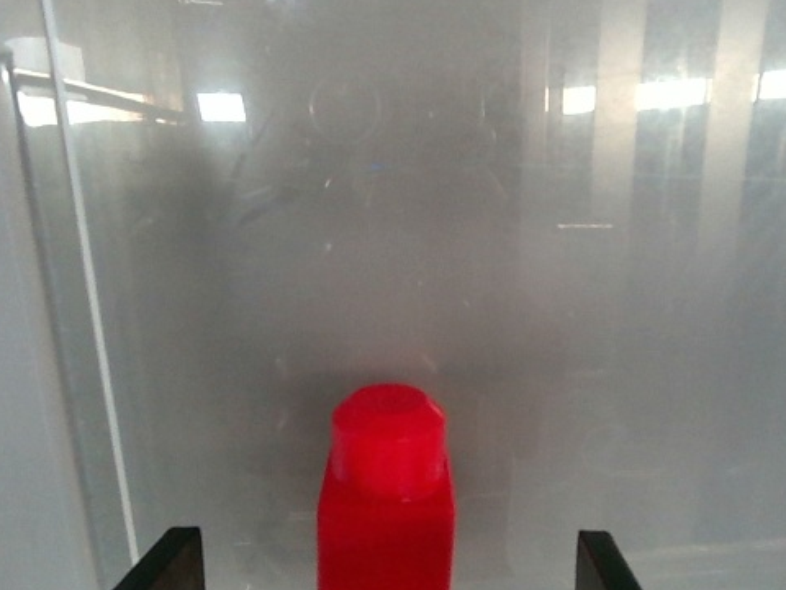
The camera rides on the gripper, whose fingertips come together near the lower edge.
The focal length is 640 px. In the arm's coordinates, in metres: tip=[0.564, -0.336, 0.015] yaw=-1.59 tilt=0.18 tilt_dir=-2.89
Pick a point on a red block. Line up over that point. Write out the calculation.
Red block: pixel (385, 502)
Going straight down, the gripper lands at: (389, 568)
Gap right in the picture ≈ 0.000 m
Gap up in the picture ≈ 0.028 m
Picture right, in the arm's axes = (cos(yaw), sin(yaw)) = (cos(-1.59), sin(-1.59)) = (-0.019, -1.000)
Picture up, in the arm's axes = (-sin(yaw), cos(yaw)) = (1.000, -0.019)
Move = gap right × picture right + gap up × picture up = 0.000 × (-0.019, -1.000) + 0.028 × (1.000, -0.019) = (0.028, -0.001) m
Goal = tip + move = (0.564, -0.336) + (0.028, -0.001) = (0.592, -0.337) m
Distance to move = √(0.028² + (-0.001)²) = 0.028 m
Lined up already (within 0.02 m)? 0.028 ≥ 0.02, so no
